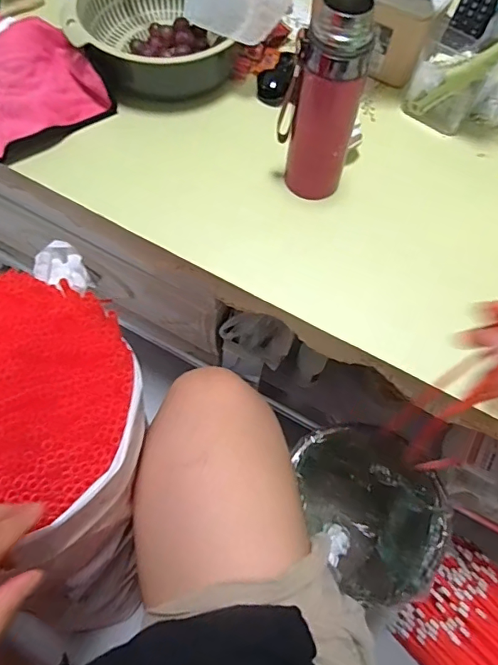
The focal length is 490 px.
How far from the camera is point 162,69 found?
63.0cm

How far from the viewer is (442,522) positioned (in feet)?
2.133

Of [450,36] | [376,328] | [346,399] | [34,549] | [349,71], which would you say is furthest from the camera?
[346,399]

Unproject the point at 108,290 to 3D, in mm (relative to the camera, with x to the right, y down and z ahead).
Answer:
(-236, -71, 827)

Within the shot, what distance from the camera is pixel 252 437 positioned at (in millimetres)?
526

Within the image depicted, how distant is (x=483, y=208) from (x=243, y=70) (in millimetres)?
375

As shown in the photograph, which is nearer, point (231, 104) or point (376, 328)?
point (376, 328)

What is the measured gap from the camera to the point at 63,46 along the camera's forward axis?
0.655 meters

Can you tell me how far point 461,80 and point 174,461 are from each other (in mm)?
561

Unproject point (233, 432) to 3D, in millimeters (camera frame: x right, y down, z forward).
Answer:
(-17, 105, 521)

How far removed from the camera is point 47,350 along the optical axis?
467mm

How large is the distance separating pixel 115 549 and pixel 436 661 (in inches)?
21.96

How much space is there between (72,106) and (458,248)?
1.688 ft

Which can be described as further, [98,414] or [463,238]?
[463,238]

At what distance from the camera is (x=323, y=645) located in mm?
442

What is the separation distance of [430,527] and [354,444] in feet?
0.498

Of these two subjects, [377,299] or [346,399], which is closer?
[377,299]

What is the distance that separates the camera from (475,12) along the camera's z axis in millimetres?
598

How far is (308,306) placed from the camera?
563 mm

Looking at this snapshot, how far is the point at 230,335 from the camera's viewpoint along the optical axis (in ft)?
2.296

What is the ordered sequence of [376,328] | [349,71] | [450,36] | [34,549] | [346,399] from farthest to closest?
[346,399] > [450,36] > [376,328] > [349,71] > [34,549]

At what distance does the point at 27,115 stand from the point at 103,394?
36.9 centimetres

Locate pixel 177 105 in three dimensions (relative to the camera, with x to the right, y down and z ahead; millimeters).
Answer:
(-97, -306, 656)
